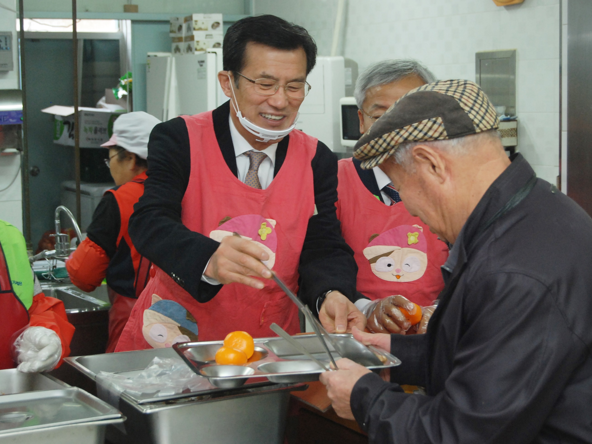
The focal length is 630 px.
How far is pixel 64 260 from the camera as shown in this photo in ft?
11.2

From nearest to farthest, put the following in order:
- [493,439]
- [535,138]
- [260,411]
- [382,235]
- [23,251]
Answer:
[493,439], [260,411], [23,251], [382,235], [535,138]

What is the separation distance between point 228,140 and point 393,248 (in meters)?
0.67

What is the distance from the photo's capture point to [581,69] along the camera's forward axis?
2949 mm

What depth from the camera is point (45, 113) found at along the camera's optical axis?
5.86 meters

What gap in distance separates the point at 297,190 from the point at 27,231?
279cm

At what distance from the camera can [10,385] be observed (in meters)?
1.51

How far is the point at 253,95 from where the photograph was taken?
1854 millimetres

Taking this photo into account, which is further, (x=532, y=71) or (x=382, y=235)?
(x=532, y=71)

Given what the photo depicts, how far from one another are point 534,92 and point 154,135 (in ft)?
8.69

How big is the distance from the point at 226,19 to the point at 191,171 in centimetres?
461

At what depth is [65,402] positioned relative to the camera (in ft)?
4.36

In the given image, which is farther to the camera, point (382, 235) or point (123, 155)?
point (123, 155)

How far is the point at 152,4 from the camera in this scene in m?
6.01

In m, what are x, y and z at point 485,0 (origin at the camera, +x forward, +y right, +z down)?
(4.03, 1.22, -1.42)

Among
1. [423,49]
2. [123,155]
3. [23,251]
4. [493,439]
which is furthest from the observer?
[423,49]

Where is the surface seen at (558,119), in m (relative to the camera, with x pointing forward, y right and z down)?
(3.58, 1.49, -0.58)

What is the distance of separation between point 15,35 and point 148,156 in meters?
2.55

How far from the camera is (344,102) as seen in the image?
461 centimetres

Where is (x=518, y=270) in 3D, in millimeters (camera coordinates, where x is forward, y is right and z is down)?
(1029, 363, 79)

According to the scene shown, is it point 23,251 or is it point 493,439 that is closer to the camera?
point 493,439

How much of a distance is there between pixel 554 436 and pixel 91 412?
2.82 feet

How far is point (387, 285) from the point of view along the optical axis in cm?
213
